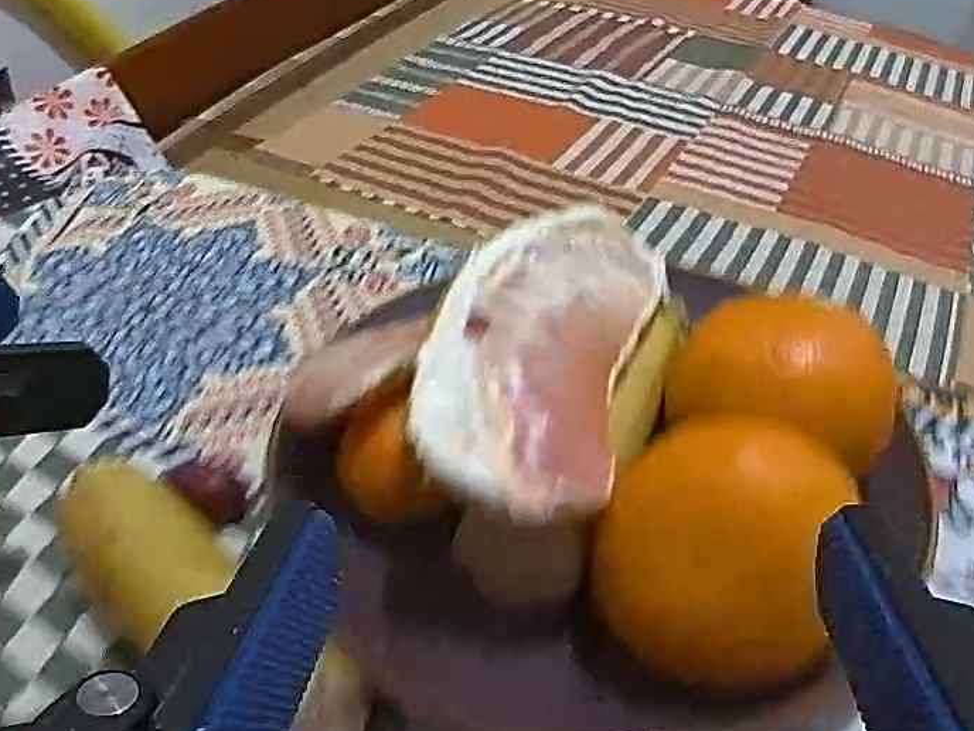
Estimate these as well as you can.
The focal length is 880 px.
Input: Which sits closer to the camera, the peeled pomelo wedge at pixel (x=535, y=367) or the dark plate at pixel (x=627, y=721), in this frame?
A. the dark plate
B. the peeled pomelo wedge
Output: A.
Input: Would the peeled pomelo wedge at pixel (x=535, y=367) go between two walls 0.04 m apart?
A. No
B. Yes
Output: A.
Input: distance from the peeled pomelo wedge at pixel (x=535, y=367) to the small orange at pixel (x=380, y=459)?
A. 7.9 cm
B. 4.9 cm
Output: B.
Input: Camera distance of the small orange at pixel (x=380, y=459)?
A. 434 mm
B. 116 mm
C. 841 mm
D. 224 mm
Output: D.
